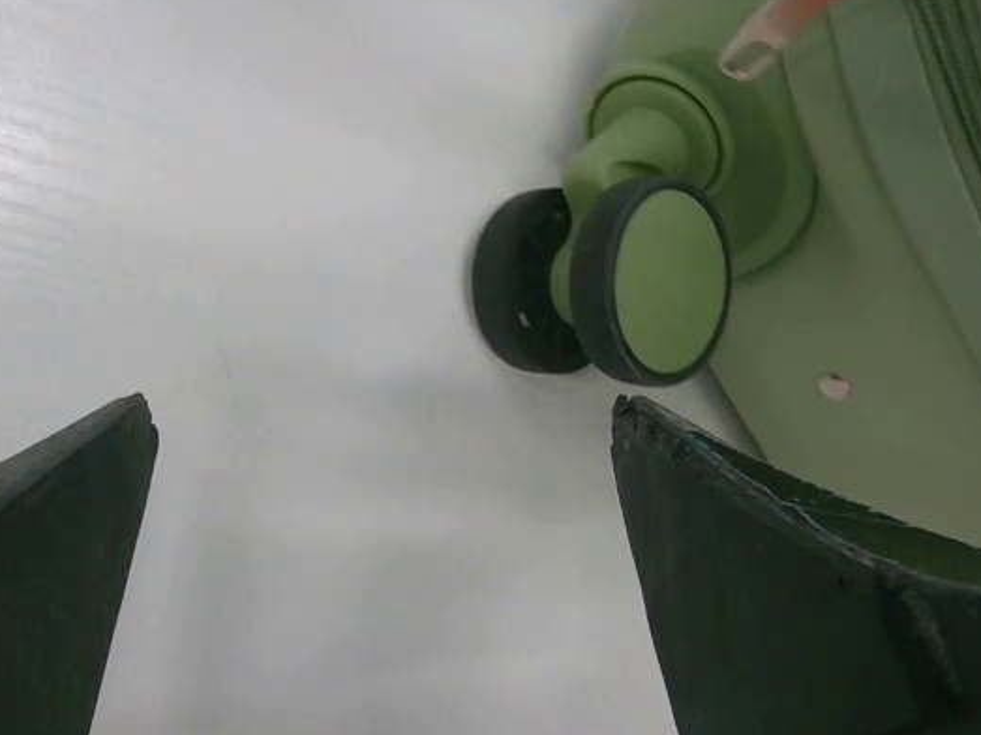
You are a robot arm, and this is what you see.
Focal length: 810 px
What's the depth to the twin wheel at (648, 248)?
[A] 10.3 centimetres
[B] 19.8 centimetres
[B]
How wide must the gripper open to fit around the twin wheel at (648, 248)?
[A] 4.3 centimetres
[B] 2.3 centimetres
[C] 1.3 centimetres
[A]
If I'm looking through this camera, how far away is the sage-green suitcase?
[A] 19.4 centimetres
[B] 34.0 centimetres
[A]
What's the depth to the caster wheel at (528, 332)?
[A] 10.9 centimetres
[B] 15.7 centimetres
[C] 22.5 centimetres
[C]
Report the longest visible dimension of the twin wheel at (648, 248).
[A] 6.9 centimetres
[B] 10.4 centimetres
[A]
